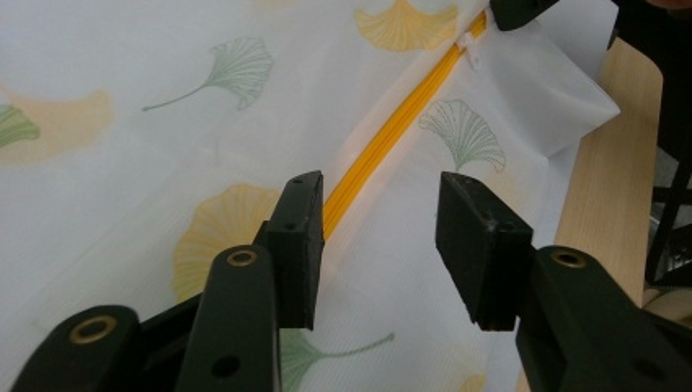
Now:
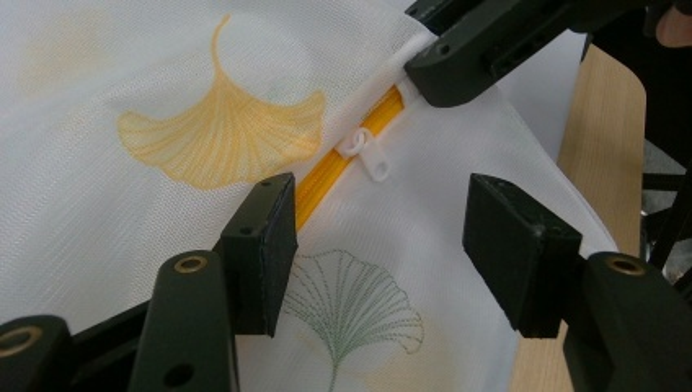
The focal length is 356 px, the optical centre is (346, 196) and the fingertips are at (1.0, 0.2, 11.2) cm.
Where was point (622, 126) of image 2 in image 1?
[642, 98]
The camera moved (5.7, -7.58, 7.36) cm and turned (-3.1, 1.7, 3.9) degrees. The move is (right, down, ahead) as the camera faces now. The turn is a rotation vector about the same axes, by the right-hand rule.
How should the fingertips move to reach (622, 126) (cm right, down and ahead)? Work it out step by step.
Match in image 1: (642, 98)
Lens distortion: small
Corrected for the turn = (642, 98) rotated by (3.1, -1.7, -3.9) degrees = (622, 60)
Disparity in y = 60 - 126 = -66 px
Pixels from centre = 60 - 196 = -136 px
Depth = (focal length × move down - pixels from centre × move ahead) / disparity = (356 × (-7.58) - (-136) × 7.36) / (-66) = (-2698.48 - (-1000.96)) / (-66) = -1697.52 / (-66) = 25.7 cm
Right of the camera ≈ 20.2 cm
Down from the camera ≈ -5.1 cm
Offset = (right, down, depth) - fingertips = (20.2, -5.1, 25.7) - (1.0, 0.2, 11.2) = (19.2, -5.3, 14.5) cm
Between the fingers? no
